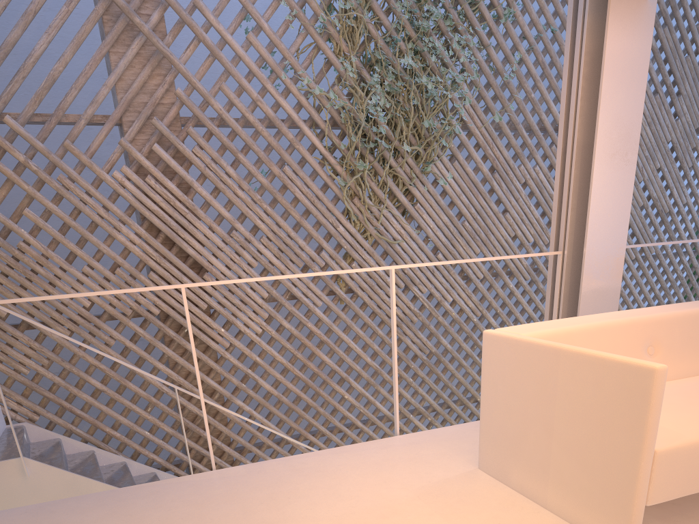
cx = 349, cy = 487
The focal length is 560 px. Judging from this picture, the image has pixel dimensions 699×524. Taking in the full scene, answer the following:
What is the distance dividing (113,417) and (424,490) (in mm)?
1888

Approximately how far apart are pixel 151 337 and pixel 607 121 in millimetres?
1989

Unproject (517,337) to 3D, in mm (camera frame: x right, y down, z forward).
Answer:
(358, -322, 1201)

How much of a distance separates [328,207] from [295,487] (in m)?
1.97

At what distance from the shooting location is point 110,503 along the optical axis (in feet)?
4.58

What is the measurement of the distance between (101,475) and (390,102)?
226 centimetres

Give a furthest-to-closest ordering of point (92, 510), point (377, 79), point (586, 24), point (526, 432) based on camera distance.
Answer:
point (377, 79), point (586, 24), point (92, 510), point (526, 432)

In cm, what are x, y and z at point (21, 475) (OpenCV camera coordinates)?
(-121, -5, 207)

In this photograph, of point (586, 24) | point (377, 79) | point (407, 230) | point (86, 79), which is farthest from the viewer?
point (407, 230)

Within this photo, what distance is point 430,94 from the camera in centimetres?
278

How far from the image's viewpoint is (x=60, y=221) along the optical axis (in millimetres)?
3616

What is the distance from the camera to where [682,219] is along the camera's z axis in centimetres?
406

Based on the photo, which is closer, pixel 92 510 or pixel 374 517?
pixel 374 517

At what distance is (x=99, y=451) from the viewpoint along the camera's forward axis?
105 inches

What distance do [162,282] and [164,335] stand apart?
260 millimetres

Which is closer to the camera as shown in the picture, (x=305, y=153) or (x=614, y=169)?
(x=614, y=169)

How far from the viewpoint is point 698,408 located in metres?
1.11

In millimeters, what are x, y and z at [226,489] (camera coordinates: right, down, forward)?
(-313, 5, 1428)

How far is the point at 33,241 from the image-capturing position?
229 cm

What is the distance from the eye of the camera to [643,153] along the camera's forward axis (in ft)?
11.8

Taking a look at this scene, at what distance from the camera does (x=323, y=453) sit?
63.9 inches

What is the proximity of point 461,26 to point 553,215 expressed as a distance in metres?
1.83

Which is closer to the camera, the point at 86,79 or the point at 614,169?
the point at 614,169
